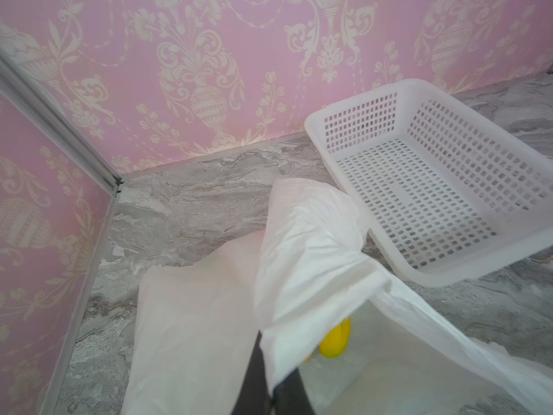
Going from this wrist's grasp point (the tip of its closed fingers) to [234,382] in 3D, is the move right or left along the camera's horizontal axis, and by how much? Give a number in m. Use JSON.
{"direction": "left", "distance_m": 0.046}

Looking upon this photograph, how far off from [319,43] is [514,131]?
44.8 cm

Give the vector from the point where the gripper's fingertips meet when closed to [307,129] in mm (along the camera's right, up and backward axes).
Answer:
(60, 189, -347)

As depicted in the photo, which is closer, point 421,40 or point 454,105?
point 454,105

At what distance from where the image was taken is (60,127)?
490mm

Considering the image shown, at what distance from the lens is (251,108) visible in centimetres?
55.5

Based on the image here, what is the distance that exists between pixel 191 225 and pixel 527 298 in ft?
1.83

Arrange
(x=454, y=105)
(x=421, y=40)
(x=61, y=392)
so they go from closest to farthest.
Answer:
1. (x=61, y=392)
2. (x=454, y=105)
3. (x=421, y=40)

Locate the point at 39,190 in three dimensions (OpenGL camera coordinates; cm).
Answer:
(-46.6, 3.2, -44.9)

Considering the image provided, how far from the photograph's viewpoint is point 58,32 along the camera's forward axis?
395 millimetres

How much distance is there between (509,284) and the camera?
0.34m

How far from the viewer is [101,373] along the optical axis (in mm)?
358

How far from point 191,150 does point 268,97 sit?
0.799 ft

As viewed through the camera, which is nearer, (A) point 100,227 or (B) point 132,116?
(B) point 132,116

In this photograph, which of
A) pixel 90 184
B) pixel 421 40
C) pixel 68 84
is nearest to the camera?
pixel 68 84

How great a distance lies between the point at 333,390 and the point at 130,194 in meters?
0.56

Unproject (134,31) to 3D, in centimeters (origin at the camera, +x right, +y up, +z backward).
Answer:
(-25.6, 29.7, -41.1)

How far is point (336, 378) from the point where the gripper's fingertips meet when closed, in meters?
0.28

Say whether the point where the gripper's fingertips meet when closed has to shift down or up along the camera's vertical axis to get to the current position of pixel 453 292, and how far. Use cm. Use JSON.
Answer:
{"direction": "down", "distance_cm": 6.7}

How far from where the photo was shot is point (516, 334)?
12.25 inches

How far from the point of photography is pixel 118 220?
1.729 ft

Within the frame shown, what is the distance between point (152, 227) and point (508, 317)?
2.028ft

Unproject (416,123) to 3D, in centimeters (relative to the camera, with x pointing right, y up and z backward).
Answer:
(29.5, 16.7, -49.4)

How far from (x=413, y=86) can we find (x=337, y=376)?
0.50 m

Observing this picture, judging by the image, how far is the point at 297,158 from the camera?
1.810 ft

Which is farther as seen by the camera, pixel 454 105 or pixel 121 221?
pixel 121 221

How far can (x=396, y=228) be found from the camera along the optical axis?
41.5cm
